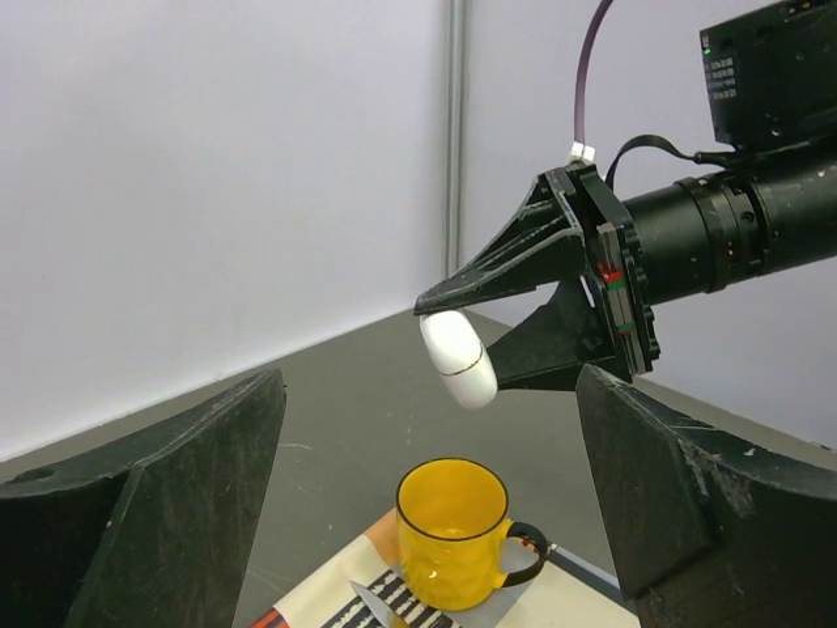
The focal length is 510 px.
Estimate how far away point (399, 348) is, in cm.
81.4
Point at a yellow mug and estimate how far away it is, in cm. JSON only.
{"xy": [451, 503], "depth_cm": 44.7}
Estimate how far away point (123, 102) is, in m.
0.575
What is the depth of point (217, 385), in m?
0.721
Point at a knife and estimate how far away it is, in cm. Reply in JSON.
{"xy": [373, 602], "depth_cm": 40.4}
